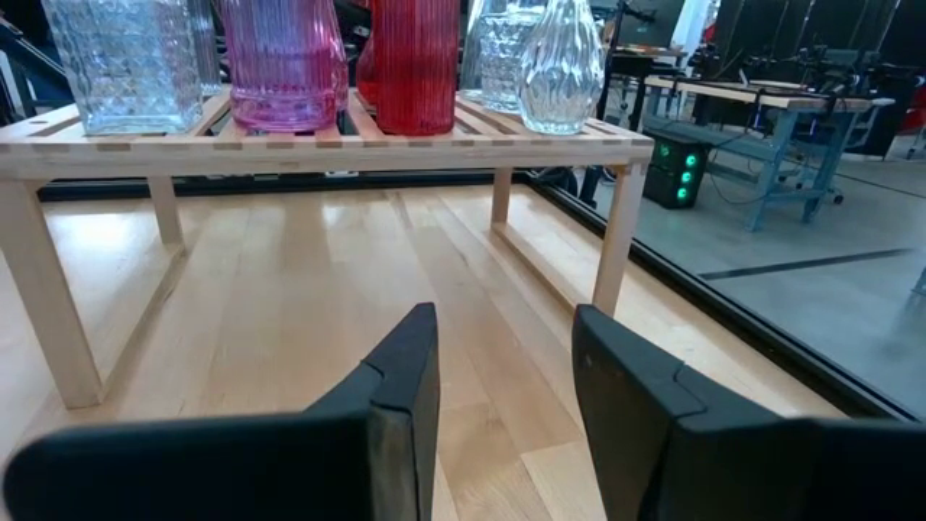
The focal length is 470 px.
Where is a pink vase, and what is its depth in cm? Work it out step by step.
Location: (281, 31)
Edge pixels: (231, 68), (343, 59)
Span in pixels = sqrt((343 - 231)**2 + (68 - 59)**2) = 112 px
Actual span ~ 6.8 cm
Distance from the camera = focal length * actual span / span in pixels = 470 * 6.8 / 112 = 28.5 cm
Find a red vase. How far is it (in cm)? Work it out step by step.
Location: (415, 23)
Edge pixels: (376, 68), (456, 68)
Span in pixels = 456 - 376 = 80 px
Actual span ~ 5.0 cm
Distance from the camera = focal length * actual span / span in pixels = 470 * 5.0 / 80 = 29.4 cm
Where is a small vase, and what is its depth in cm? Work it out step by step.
Location: (560, 84)
Edge pixels: (521, 67), (602, 67)
Span in pixels = 602 - 521 = 81 px
Actual span ~ 5.5 cm
Distance from the camera = focal length * actual span / span in pixels = 470 * 5.5 / 81 = 31.9 cm
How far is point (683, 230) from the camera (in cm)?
321.0
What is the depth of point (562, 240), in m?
0.579
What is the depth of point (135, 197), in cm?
64.3
